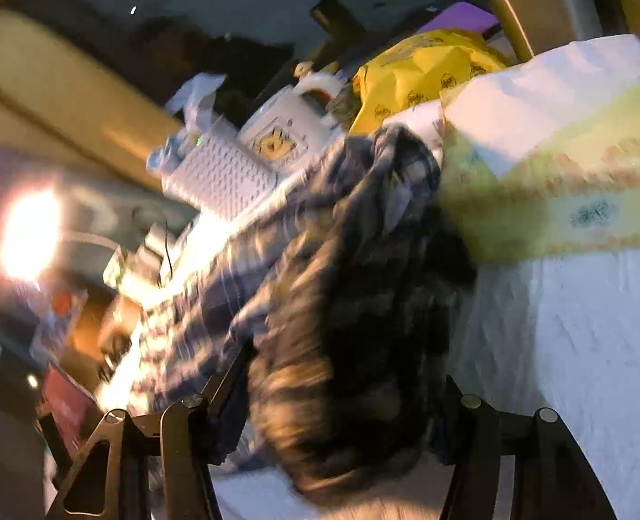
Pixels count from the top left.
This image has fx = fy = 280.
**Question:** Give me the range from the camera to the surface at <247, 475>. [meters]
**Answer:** 0.146 meters

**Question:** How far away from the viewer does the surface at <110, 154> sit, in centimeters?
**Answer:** 34.0 centimeters

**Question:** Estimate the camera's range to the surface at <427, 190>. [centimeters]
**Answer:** 9.6 centimeters

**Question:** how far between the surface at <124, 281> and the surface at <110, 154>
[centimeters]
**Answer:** 24.5 centimeters

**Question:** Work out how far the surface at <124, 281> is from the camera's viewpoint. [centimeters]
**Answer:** 45.5 centimeters

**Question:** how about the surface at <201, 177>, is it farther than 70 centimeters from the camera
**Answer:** no

